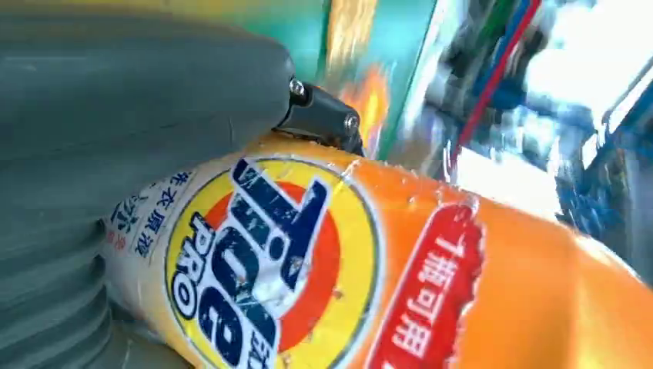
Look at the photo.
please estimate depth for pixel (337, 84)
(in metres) approximately 0.546 m
